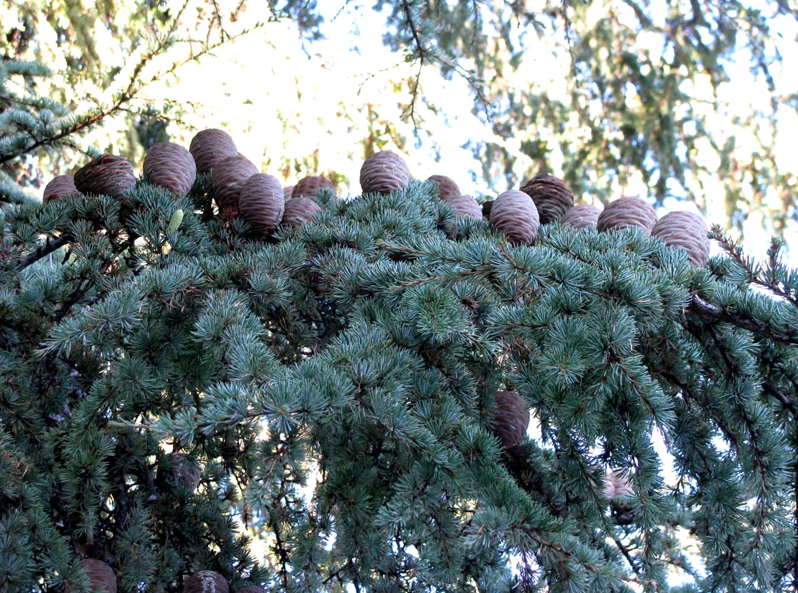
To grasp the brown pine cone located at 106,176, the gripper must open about 5 cm.
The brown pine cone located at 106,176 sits 139 cm from the camera.
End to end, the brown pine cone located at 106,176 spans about 7 cm.
